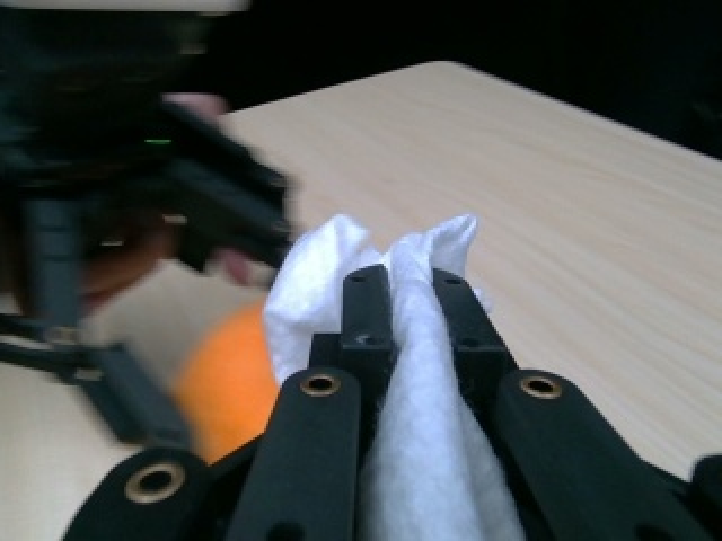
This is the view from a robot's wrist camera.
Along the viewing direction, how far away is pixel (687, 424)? 23.6 cm
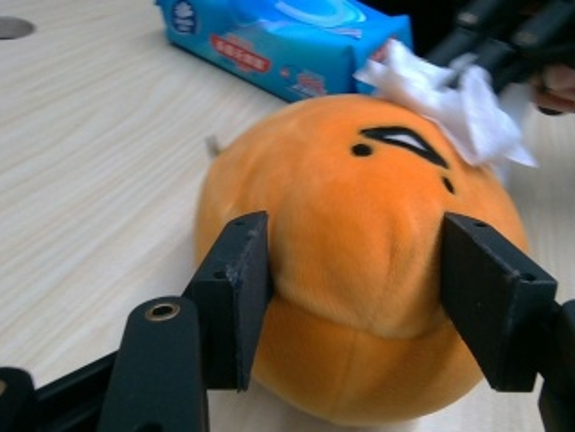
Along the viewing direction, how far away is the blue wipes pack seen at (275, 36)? 29.1 cm
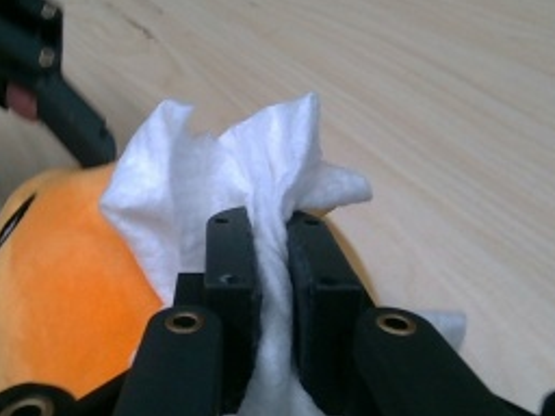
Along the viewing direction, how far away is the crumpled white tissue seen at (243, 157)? 11.7 cm
